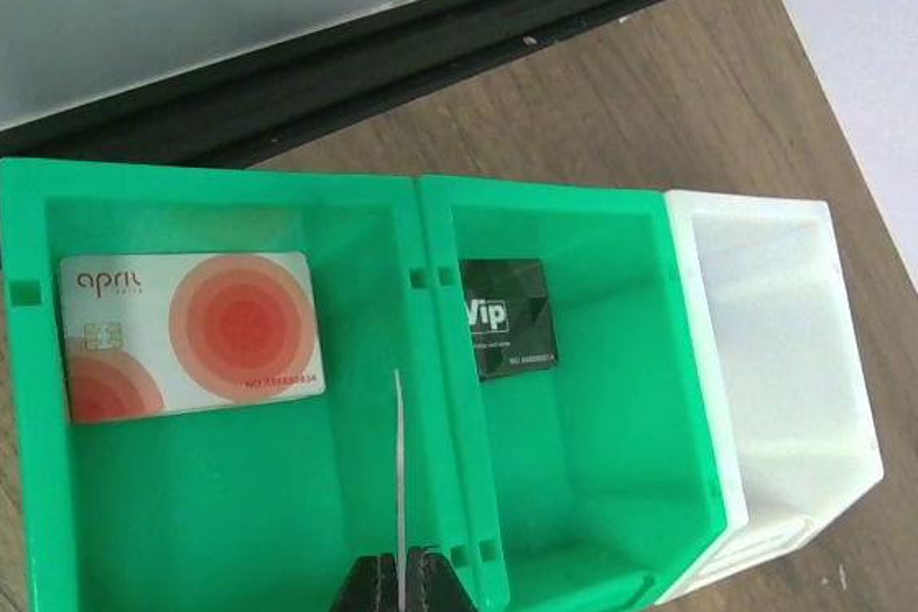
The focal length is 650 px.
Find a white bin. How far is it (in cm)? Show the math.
Pixel: (774, 336)
Edges: (772, 558), (776, 199)
Apparent span = √((776 − 772)² + (558 − 199)²) = 359 px
True span ≈ 18.3 cm
Depth = focal length × true span ÷ apparent span = 650 × 18.3 ÷ 359 = 33.1 cm
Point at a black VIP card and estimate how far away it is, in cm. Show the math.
Pixel: (507, 293)
Edges: (500, 261), (518, 371)
Apparent span = √((518 − 500)² + (371 − 261)²) = 111 px
True span ≈ 5.3 cm
Depth = focal length × true span ÷ apparent span = 650 × 5.3 ÷ 111 = 31.0 cm
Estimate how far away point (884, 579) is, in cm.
43.4
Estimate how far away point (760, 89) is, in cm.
45.7
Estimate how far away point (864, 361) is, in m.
0.464
